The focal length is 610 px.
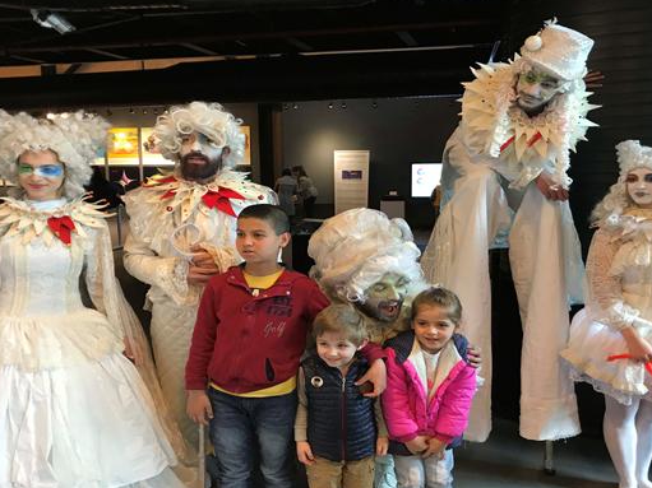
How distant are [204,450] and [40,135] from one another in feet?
4.56

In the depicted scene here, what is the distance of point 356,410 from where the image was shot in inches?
82.6

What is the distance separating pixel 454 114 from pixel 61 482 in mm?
9137

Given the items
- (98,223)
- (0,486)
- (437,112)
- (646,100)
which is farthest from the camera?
(437,112)

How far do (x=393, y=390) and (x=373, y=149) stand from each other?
8719 mm

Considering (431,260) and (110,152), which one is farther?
(110,152)

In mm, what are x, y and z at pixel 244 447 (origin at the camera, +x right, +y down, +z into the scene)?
(-299, 748, 2256)

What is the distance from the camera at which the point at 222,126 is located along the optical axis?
8.48 ft

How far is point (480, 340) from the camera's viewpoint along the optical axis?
2.78 m

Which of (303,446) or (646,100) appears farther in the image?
(646,100)

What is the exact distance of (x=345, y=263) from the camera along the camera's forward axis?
2.24 m

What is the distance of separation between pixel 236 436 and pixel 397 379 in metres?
0.63

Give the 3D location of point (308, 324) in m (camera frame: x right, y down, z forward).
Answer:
(-0.06, 0.29, 2.22)

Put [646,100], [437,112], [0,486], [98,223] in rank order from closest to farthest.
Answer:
1. [0,486]
2. [98,223]
3. [646,100]
4. [437,112]

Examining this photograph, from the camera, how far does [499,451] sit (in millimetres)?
3276

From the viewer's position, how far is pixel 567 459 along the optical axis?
3.15 m

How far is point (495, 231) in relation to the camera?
9.35 feet

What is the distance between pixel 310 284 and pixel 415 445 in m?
0.67

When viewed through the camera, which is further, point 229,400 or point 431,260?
point 431,260

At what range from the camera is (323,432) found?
83.5 inches

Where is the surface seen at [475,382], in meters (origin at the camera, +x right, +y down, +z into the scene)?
(0.53, 0.49, 2.15)

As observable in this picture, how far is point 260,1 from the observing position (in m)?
3.98

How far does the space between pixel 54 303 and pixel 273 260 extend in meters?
0.94
